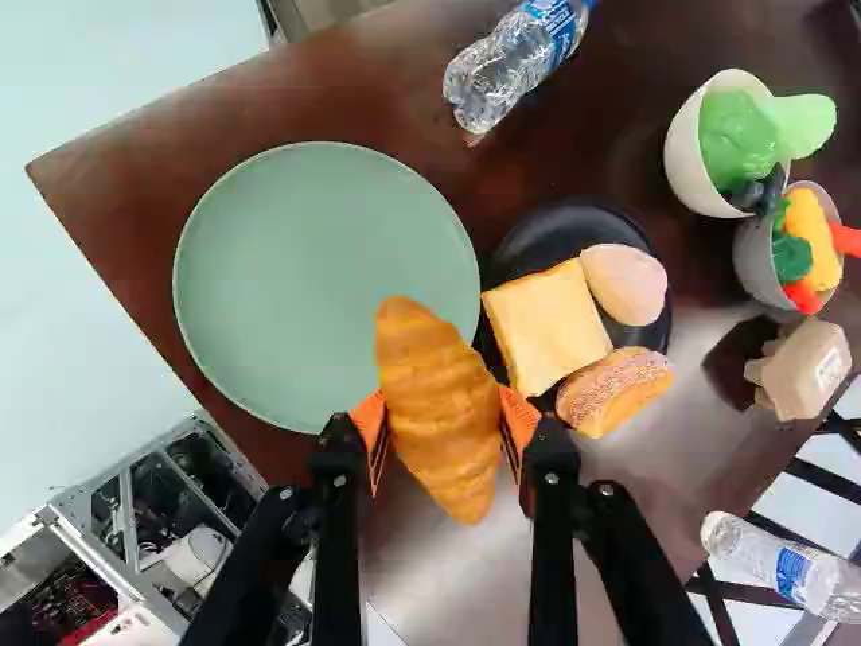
(1) Tell me how long the croissant at x=440, y=396 is, end to end. Answer in mm. Roughly is fine. Write numbers in words.
Solution: One hundred twenty-six millimetres.
(2) To grasp the croissant at x=440, y=396, what opening width is needed, in mm? Roughly is fine. Write numbers in words.
Solution: Fifty-eight millimetres.
